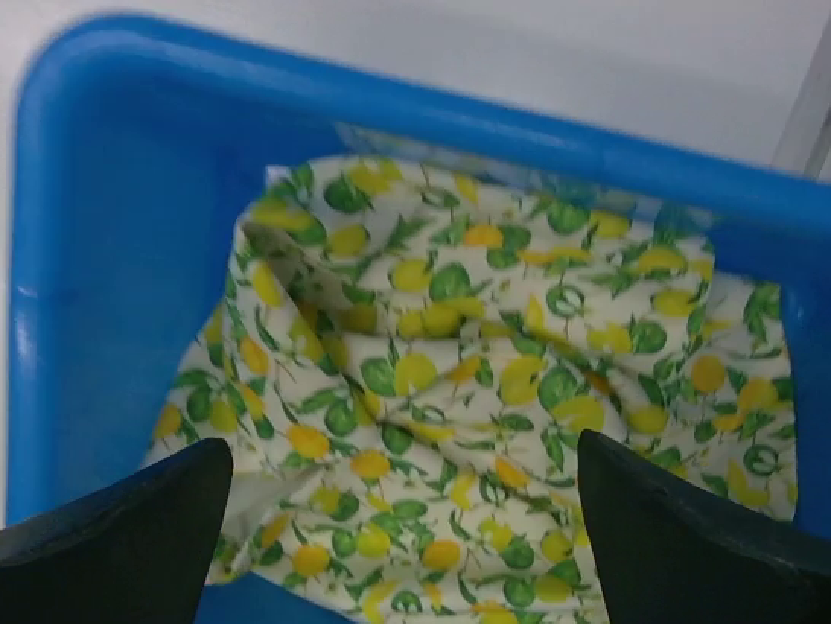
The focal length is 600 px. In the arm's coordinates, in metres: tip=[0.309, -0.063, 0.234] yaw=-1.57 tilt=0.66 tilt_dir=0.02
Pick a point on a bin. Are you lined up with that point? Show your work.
Bin: at (101, 229)
Going straight down, the gripper lands at: (419, 339)
Gap right in the image ≈ -0.120 m
Gap up in the image ≈ 0.056 m
Image right, in the arm's axes = (cos(yaw), sin(yaw)) = (cos(-1.57), sin(-1.57)) = (0.001, -1.000)
Image up, in the arm's axes = (-sin(yaw), cos(yaw)) = (1.000, 0.001)
Move = gap right * image right + gap up * image up = -0.120 * (0.001, -1.000) + 0.056 * (1.000, 0.001) = (0.056, 0.120) m
New position = tip + move = (0.309, -0.063) + (0.056, 0.120) = (0.365, 0.057) m
Distance to move = sqrt(0.056^2 + 0.120^2) = 0.132 m
Lined up (within 0.02 m)? 0.132 >= 0.02, so no
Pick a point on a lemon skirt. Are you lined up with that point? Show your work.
Lemon skirt: at (481, 442)
Going straight down, the gripper lands at: (419, 339)
Gap right in the image ≈ 0.033 m
Gap up in the image ≈ -0.056 m
Image right, in the arm's axes = (cos(yaw), sin(yaw)) = (cos(-1.57), sin(-1.57)) = (0.001, -1.000)
Image up, in the arm's axes = (-sin(yaw), cos(yaw)) = (1.000, 0.001)
Move = gap right * image right + gap up * image up = 0.033 * (0.001, -1.000) + (-0.056) * (1.000, 0.001) = (-0.056, -0.033) m
New position = tip + move = (0.309, -0.063) + (-0.056, -0.033) = (0.253, -0.096) m
Distance to move = sqrt((-0.056)^2 + (-0.033)^2) = 0.065 m
Lined up (within 0.02 m)? 0.065 >= 0.02, so no
